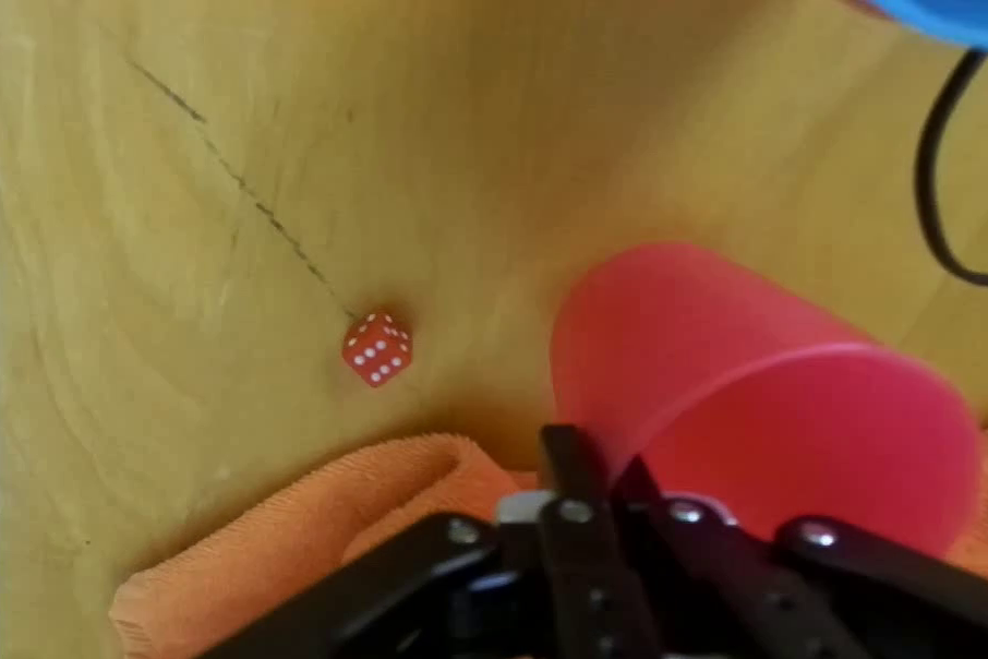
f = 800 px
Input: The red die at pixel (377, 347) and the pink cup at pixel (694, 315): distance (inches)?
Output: 3.8 in
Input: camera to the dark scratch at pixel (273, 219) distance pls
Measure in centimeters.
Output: 22.3 cm
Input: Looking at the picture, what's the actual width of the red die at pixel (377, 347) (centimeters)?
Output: 2.0 cm
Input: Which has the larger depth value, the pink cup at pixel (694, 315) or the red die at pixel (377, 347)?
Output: The red die
